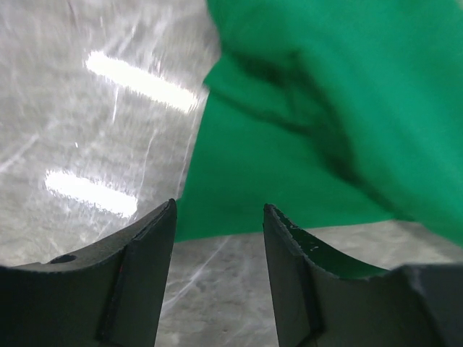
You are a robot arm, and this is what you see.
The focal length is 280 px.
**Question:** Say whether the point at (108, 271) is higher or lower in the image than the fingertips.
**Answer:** The point at (108, 271) is lower in the image.

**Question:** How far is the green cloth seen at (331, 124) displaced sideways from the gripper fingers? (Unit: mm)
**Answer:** Looks like 57 millimeters to the right.

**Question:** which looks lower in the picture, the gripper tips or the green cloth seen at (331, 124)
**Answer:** The gripper tips are lower in the picture.

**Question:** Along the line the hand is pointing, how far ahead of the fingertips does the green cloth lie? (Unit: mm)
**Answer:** 32 millimeters more.

